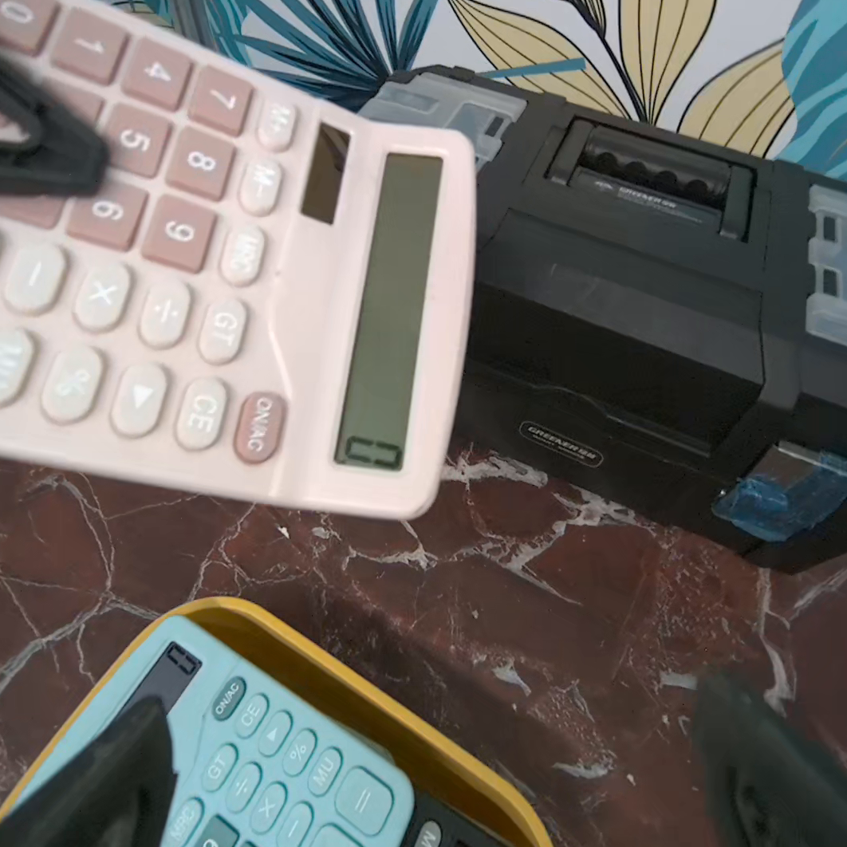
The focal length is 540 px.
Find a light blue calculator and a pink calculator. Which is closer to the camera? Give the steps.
Light blue calculator: pixel (292, 802), depth ≈ 23.2 cm
Pink calculator: pixel (202, 330), depth ≈ 13.7 cm
Depths: 13.7 < 23.2
Closer: pink calculator
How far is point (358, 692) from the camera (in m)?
0.277
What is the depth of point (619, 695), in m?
0.344
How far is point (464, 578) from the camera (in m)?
0.377
